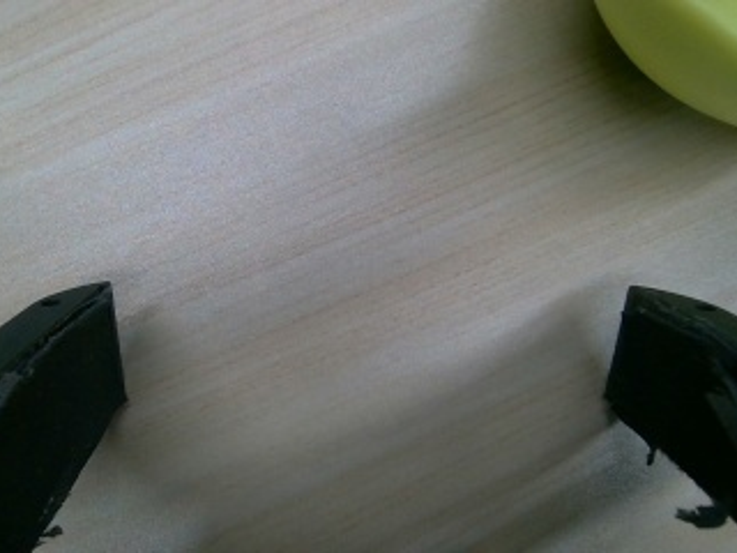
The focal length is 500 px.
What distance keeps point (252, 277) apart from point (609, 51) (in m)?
0.09

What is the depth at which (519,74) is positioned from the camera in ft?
0.36

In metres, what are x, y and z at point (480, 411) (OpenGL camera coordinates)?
(0.021, -0.026, -0.100)

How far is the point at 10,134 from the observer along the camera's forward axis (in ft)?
0.32

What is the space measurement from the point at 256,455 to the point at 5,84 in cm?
9.5

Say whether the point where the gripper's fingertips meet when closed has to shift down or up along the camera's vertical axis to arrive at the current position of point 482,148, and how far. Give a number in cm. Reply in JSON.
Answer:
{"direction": "up", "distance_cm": 3.4}

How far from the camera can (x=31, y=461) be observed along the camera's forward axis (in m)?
0.06

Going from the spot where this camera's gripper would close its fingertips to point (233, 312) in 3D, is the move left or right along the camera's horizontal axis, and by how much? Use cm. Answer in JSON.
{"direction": "left", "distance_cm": 2.5}

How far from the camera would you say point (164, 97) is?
10.3 cm

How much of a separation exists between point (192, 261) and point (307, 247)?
0.02 m

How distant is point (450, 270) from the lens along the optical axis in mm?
103

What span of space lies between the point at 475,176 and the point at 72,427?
0.09 meters

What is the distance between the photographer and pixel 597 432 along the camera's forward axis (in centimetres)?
10.1

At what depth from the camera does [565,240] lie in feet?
0.35

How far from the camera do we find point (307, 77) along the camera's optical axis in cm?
10.6

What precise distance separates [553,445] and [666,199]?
5.6 cm

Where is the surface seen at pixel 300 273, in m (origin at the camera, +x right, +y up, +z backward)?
(-0.014, 0.001, -0.100)

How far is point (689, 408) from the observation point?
0.07 metres

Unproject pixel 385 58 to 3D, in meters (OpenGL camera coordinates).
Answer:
(0.003, 0.047, -0.108)

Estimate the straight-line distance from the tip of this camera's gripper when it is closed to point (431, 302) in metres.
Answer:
0.02

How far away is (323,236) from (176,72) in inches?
1.89

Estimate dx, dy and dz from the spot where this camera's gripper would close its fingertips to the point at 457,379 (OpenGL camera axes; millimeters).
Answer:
(19, -13, 14)
